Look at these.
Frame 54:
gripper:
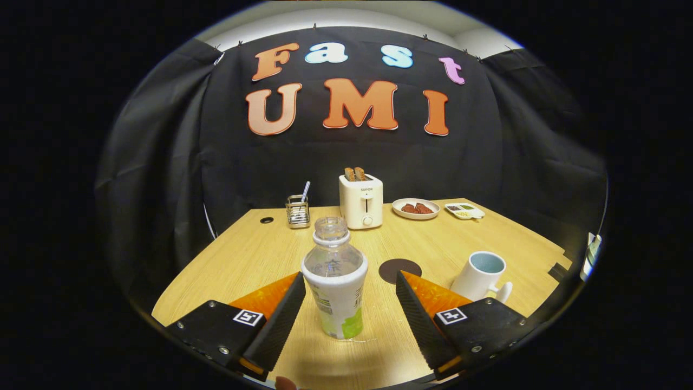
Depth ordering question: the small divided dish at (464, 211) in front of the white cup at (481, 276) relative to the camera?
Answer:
no
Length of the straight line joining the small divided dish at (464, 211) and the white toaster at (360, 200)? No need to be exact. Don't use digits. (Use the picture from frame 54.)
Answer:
forty-six centimetres
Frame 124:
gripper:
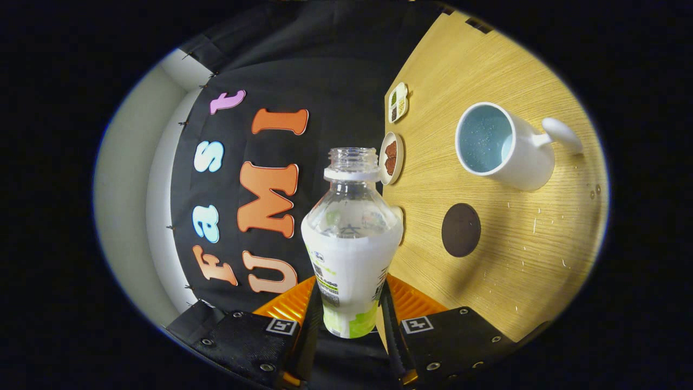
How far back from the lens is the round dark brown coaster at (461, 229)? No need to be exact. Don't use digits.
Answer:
twenty-five centimetres
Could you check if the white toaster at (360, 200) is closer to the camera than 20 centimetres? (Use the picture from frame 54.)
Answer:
no
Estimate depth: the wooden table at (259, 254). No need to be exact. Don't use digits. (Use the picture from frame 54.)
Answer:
thirty-nine centimetres
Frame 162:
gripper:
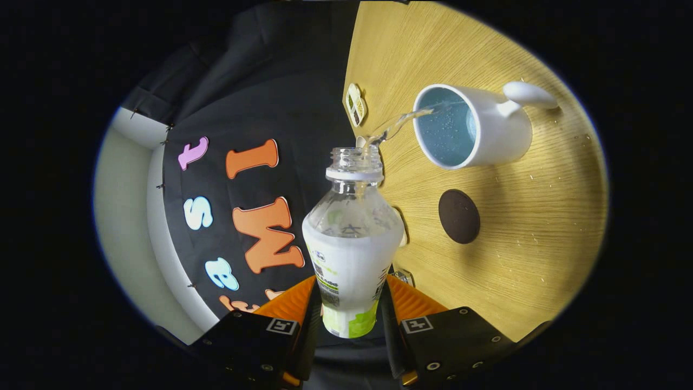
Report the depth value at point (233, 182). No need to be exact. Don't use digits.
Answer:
seventy-one centimetres
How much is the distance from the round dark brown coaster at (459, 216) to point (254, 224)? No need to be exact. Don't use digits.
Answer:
seventy-six centimetres
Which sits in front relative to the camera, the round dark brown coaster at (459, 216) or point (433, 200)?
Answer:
the round dark brown coaster at (459, 216)
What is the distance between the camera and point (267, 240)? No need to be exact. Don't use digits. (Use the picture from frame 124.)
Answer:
seventy-three centimetres
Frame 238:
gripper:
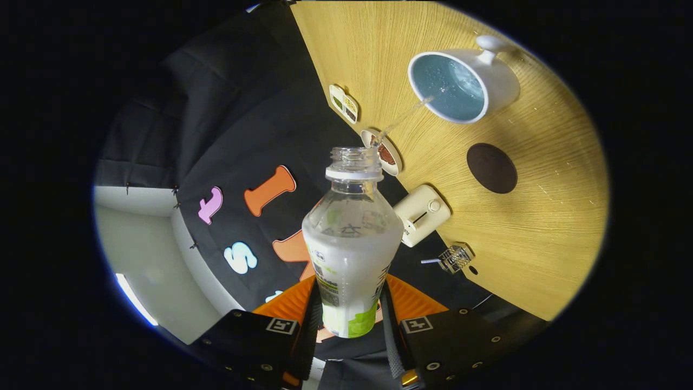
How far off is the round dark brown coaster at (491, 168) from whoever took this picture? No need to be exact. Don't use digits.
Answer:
twenty-one centimetres
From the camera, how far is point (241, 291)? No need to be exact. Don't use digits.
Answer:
eighty centimetres
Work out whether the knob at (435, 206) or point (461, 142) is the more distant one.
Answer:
the knob at (435, 206)
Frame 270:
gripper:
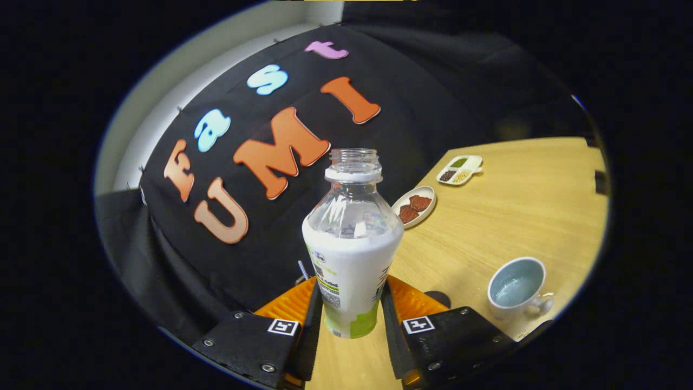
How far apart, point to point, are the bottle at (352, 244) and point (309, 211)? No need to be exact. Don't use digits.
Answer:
sixty-four centimetres
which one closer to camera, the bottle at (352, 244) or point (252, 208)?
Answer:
the bottle at (352, 244)
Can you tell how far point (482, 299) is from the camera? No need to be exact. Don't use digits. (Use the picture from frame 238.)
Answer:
fifty-nine centimetres
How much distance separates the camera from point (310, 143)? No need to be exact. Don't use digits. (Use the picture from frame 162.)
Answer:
seventy-five centimetres
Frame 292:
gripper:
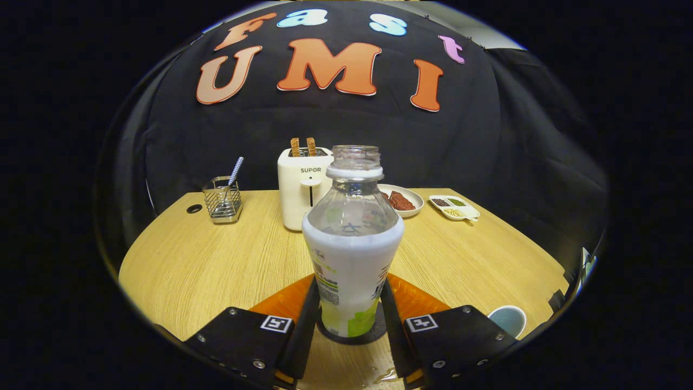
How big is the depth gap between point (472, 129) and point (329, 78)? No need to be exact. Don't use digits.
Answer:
twenty-three centimetres
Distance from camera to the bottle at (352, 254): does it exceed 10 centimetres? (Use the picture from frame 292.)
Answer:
no
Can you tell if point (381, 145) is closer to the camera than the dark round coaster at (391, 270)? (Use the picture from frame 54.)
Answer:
no
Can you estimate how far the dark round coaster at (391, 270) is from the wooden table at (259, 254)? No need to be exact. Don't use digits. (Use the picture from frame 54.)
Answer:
thirty-two centimetres
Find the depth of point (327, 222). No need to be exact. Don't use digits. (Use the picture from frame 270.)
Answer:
nine centimetres
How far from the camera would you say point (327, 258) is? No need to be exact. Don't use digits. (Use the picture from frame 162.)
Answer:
nine centimetres
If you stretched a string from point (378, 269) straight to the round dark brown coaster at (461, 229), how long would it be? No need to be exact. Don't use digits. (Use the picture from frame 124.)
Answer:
twenty-two centimetres
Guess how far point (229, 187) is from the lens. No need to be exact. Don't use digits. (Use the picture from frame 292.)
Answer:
thirty-two centimetres
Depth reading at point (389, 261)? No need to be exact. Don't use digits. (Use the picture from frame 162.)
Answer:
ten centimetres
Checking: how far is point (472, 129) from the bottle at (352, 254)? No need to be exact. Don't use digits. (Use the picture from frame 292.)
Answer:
ninety-seven centimetres
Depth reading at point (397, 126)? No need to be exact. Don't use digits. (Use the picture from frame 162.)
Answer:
thirty-four centimetres
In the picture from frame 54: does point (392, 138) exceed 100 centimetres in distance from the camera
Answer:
no
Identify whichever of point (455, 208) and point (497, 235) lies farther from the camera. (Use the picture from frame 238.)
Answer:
point (455, 208)
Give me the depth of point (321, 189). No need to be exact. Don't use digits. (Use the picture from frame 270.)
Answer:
seventy centimetres
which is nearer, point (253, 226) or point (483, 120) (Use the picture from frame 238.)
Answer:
point (483, 120)
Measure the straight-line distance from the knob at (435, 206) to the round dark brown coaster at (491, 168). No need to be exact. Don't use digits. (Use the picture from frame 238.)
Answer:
twenty-one centimetres
